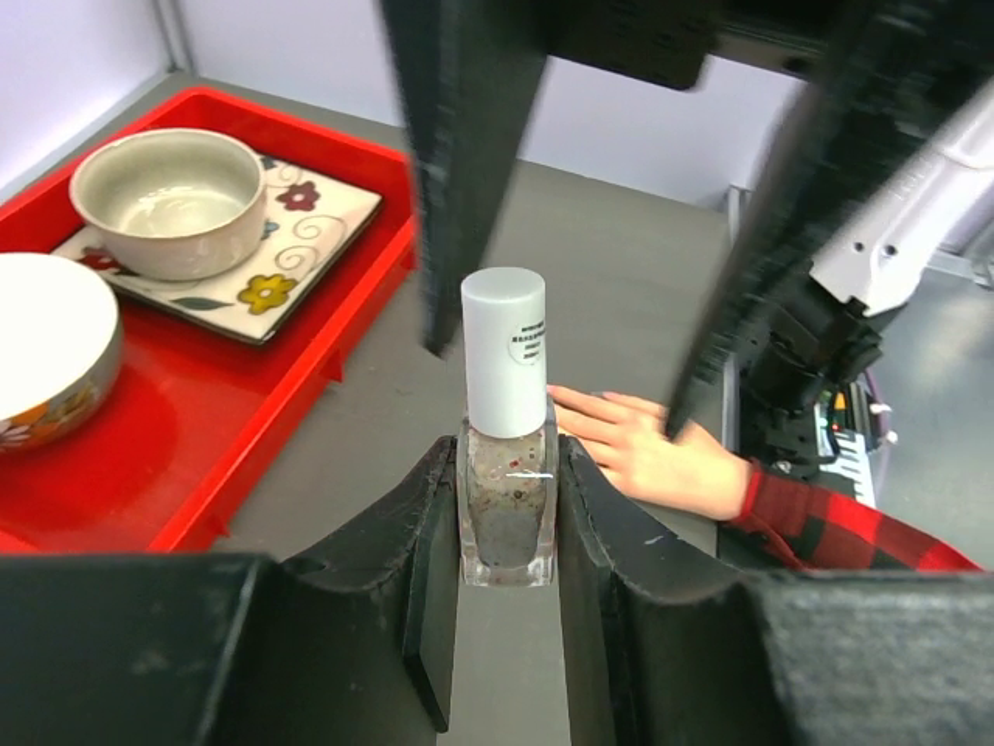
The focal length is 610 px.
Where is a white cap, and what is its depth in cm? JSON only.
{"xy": [502, 296], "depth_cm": 10.5}
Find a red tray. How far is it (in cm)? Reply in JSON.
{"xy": [152, 477], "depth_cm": 42.9}
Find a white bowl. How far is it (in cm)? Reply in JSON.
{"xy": [59, 322], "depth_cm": 41.8}
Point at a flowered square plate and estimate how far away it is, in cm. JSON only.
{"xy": [319, 213], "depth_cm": 57.7}
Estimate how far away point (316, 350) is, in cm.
42.2
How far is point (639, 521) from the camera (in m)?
0.094
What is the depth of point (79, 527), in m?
0.401
